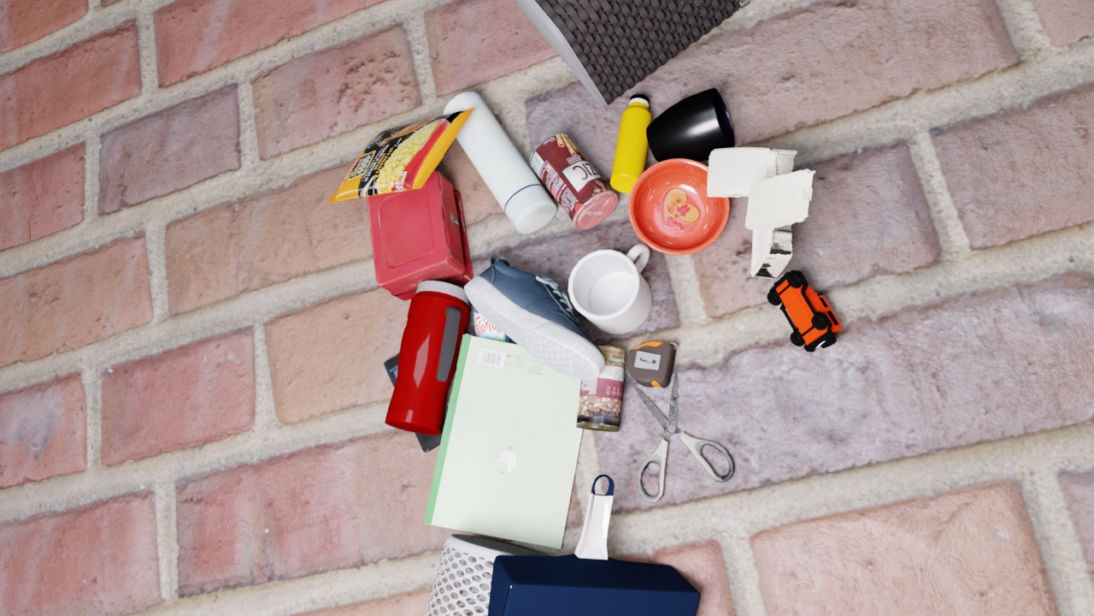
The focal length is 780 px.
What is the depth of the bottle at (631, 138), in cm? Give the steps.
Opposite edges: (641, 94), (624, 193)
Physical size parallel to the image plane ≈ 13.8 cm
Size in pixels = sqrt((641 - 624)^2 + (193 - 94)^2) = 100 px
Distance = focal length * physical size / size in pixels = 780 * 13.8 / 100 = 107.6 cm
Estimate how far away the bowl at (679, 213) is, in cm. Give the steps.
Opposite edges: (628, 205), (730, 205)
Physical size parallel to the image plane ≈ 13.5 cm
Size in pixels = 730 - 628 = 102 px
Distance = focal length * physical size / size in pixels = 780 * 13.5 / 102 = 103.2 cm
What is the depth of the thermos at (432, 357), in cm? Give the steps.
Opposite edges: (447, 282), (411, 432)
Physical size parallel to the image plane ≈ 20.9 cm
Size in pixels = sqrt((447 - 411)^2 + (432 - 282)^2) = 154 px
Distance = focal length * physical size / size in pixels = 780 * 20.9 / 154 = 105.9 cm
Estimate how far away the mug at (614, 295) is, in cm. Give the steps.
Opposite edges: (610, 249), (610, 334)
Physical size parallel to the image plane ≈ 11.0 cm
Size in pixels = 334 - 249 = 85 px
Distance = focal length * physical size / size in pixels = 780 * 11.0 / 85 = 100.9 cm
